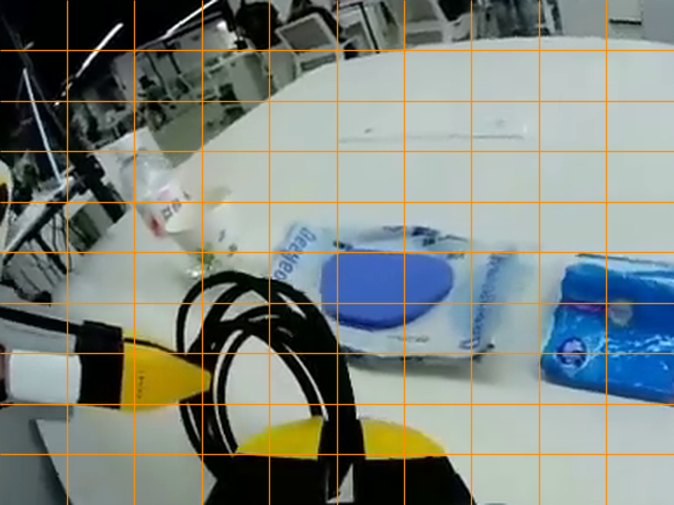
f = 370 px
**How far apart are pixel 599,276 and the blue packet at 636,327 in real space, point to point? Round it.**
0.04 m

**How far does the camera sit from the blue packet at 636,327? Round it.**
0.17 m

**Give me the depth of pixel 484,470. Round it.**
0.16 m

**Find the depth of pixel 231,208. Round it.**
0.34 m

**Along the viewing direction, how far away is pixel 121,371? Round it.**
0.12 m

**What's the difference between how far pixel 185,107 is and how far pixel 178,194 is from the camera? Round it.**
4.40 m

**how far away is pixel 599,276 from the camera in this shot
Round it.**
0.18 m

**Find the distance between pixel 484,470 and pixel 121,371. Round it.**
0.18 m

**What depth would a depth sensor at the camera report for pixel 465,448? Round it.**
0.17 m

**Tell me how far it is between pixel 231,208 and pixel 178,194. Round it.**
0.07 m

